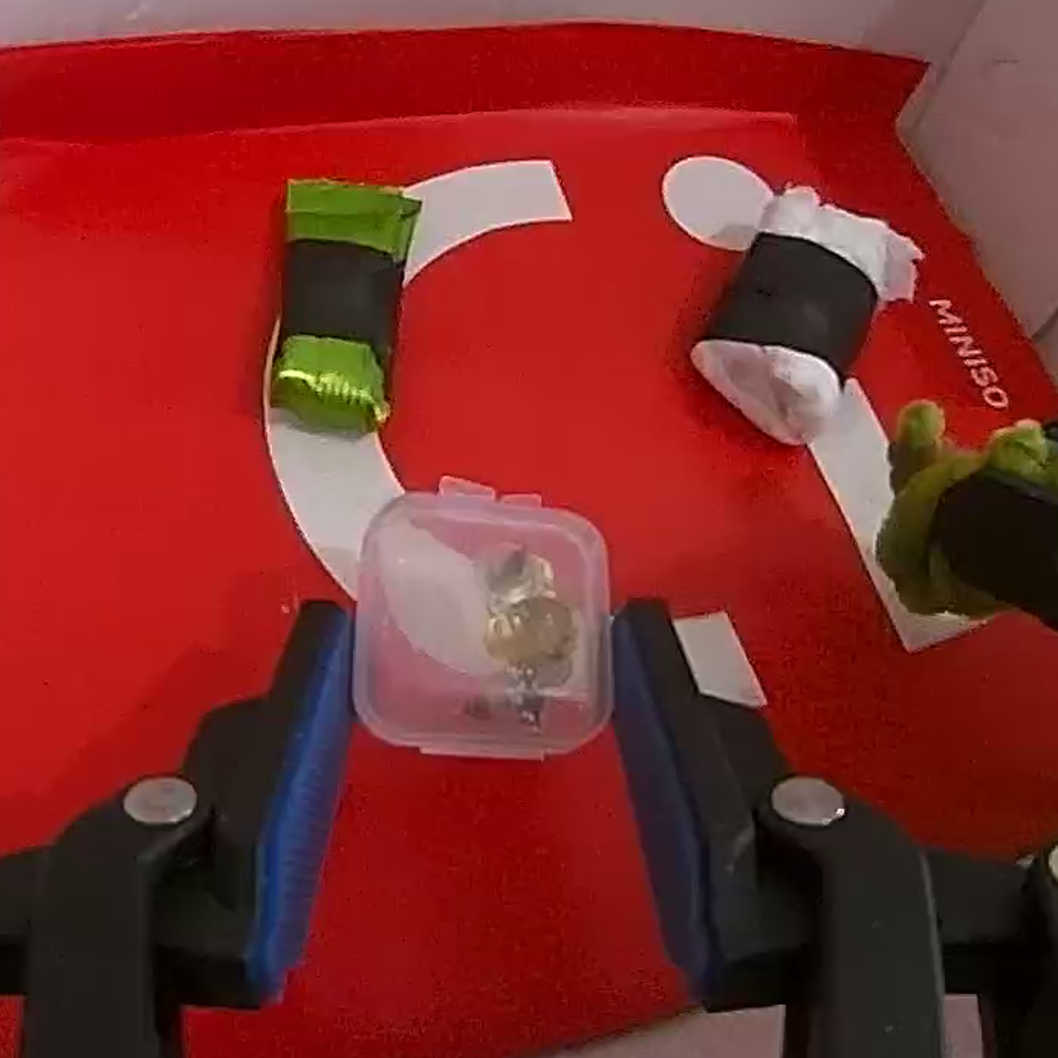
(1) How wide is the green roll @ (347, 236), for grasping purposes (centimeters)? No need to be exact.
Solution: 2 cm
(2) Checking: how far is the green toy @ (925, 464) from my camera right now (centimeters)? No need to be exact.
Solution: 15 cm
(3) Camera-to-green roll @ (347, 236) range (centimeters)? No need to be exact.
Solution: 19 cm
